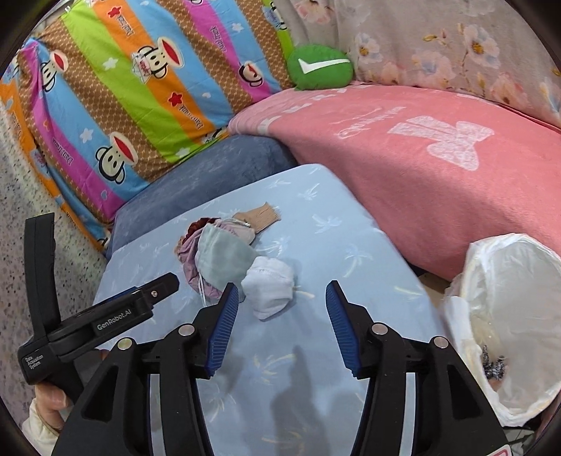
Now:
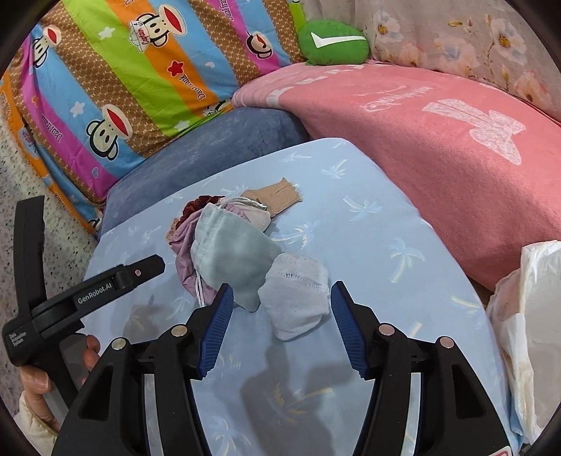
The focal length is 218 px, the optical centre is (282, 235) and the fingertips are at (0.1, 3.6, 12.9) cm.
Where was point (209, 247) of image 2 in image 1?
[208, 255]
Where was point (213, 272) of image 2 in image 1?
[211, 272]
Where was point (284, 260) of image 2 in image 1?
[259, 260]
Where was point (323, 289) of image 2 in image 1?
[287, 281]
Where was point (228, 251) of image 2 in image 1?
[221, 257]
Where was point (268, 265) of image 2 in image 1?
[250, 265]
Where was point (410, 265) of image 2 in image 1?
[360, 264]
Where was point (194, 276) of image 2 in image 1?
[197, 277]
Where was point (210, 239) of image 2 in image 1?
[209, 249]
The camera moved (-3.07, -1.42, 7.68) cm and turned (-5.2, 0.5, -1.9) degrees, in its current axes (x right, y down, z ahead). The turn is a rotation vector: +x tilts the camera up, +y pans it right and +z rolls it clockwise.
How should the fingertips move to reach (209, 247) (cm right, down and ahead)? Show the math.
In image 1: (208, 255)
Lens distortion: small
Corrected for the turn = (208, 255) rotated by (5.2, -0.5, 1.9) degrees = (206, 233)
Disparity in y = 233 - 247 = -14 px
Pixels from centre = 233 - 235 = -2 px
Depth = (focal length * move down - pixels from centre * move ahead) / disparity = (218 * (-1.42) - (-2) * 7.68) / (-14) = (-309.56 - (-15.36)) / (-14) = -294.2 / (-14) = 21.0 cm
Right of the camera ~ -7.3 cm
Down from the camera ~ 1.2 cm
Offset = (right, down, depth) - fingertips = (-7.3, 1.2, 21.0) - (0.1, 3.6, 12.9) = (-7.4, -2.4, 8.1) cm
Between the fingers? no
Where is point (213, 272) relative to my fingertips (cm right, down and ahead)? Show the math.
In image 1: (211, 272)
Lens distortion: small
Corrected for the turn = (211, 272) rotated by (5.2, -0.5, 1.9) degrees = (209, 250)
Disparity in y = 250 - 272 = -22 px
Pixels from centre = 250 - 235 = 15 px
Depth = (focal length * move down - pixels from centre * move ahead) / disparity = (218 * (-1.42) - 15 * 7.68) / (-22) = (-309.56 - 115.2) / (-22) = -424.76 / (-22) = 19.3 cm
Right of the camera ~ -6.3 cm
Down from the camera ~ 3.3 cm
Offset = (right, down, depth) - fingertips = (-6.3, 3.3, 19.3) - (0.1, 3.6, 12.9) = (-6.4, -0.3, 6.4) cm
Between the fingers? no
